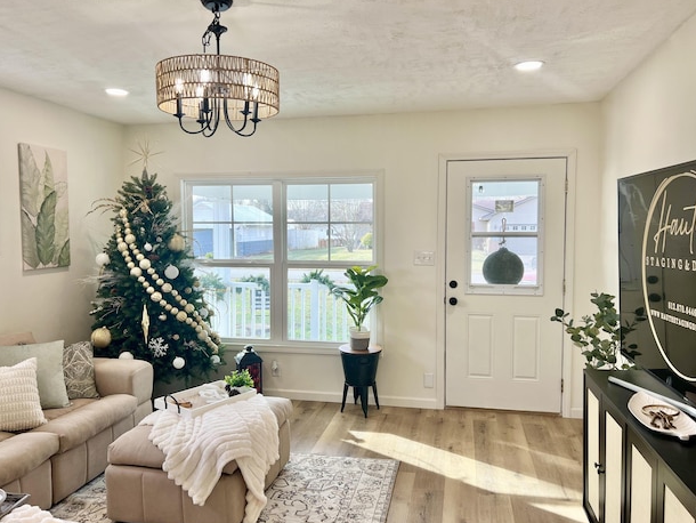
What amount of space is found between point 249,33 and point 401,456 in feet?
8.83

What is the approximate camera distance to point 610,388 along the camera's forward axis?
240 cm

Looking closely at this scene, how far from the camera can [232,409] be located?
9.53 ft

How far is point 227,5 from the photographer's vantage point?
222 centimetres

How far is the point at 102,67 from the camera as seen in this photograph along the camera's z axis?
3.14 meters

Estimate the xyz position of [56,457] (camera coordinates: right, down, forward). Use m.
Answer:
(-1.56, 1.04, 2.85)

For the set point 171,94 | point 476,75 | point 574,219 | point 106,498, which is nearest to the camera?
point 171,94

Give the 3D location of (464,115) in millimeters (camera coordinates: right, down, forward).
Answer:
(935, -1164, 4290)

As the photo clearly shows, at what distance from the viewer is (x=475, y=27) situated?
2.53 m

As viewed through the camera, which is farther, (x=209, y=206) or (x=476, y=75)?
(x=209, y=206)

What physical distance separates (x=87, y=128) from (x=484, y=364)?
3.79m

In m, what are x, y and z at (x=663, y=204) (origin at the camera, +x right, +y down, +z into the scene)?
(1.23, -0.22, 2.10)

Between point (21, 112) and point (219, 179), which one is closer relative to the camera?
point (21, 112)

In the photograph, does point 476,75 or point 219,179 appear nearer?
point 476,75

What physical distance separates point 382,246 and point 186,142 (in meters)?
2.00

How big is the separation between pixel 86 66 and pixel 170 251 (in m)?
1.52

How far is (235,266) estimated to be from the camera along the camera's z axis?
15.8 feet

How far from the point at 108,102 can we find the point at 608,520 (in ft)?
13.3

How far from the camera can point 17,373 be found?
299 cm

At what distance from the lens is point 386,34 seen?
2611 mm

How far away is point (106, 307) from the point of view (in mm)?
4103

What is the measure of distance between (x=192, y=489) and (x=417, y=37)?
2430 mm

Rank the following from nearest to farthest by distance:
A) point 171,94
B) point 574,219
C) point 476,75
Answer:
point 171,94, point 476,75, point 574,219
